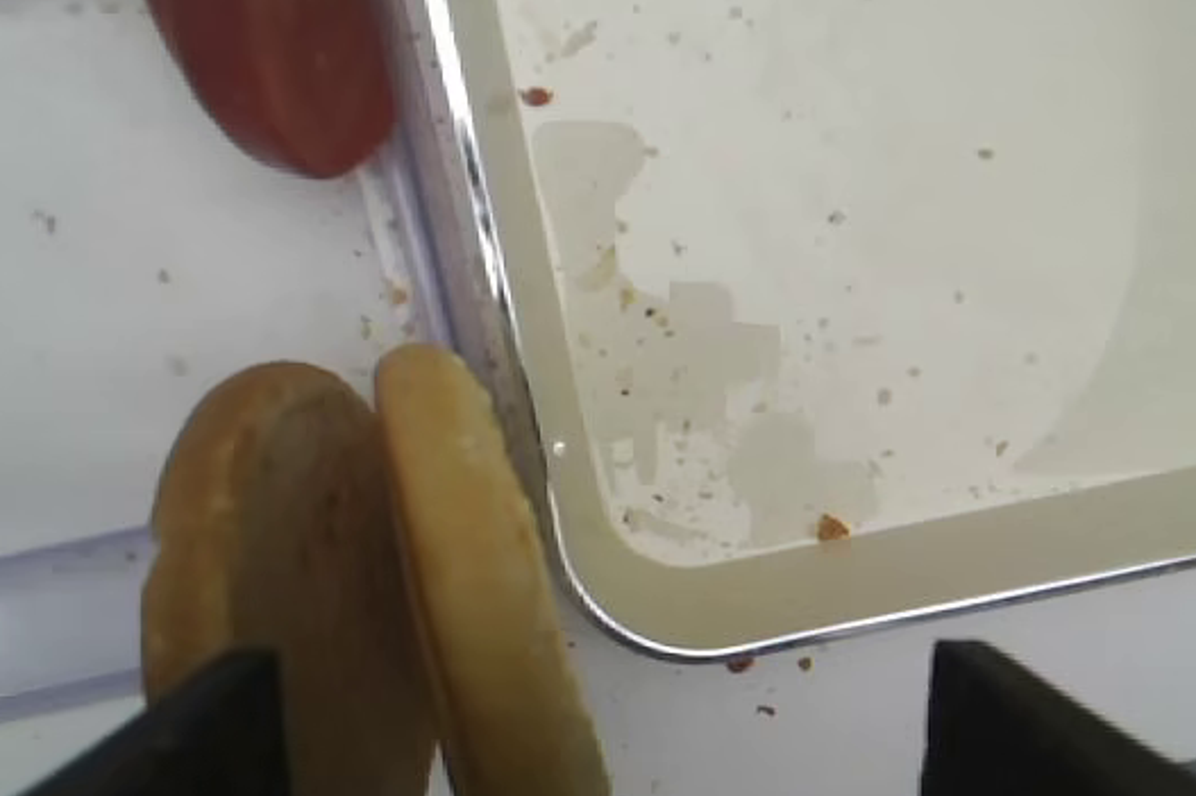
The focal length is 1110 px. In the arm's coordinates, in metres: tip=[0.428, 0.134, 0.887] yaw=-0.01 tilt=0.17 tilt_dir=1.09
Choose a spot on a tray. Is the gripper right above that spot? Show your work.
Tray: pixel (931, 261)
Going straight down, the gripper lands at: (593, 655)
Offset right in the image ≈ 0.075 m
Offset up in the image ≈ 0.045 m
Image right, in the arm's axes = (cos(yaw), sin(yaw)) = (cos(-0.01), sin(-0.01)) = (1.000, -0.010)
Image up, in the arm's axes = (-sin(yaw), cos(yaw)) = (0.010, 1.000)
Move = offset right × image right + offset up × image up = 0.075 × (1.000, -0.010) + 0.045 × (0.010, 1.000) = (0.075, 0.044) m
Goal = tip + move = (0.428, 0.134) + (0.075, 0.044) = (0.503, 0.178) m
Distance to move = √(0.075² + 0.044²) = 0.087 m
Lined up (within 0.02 m)? 0.087 ≥ 0.02, so no
